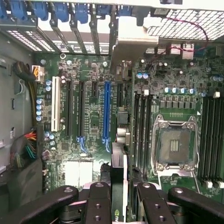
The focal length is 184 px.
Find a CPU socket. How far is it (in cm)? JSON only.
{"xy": [174, 145], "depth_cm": 30.8}
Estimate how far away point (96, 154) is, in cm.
30.6
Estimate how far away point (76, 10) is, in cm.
17.4
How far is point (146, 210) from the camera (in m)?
0.080
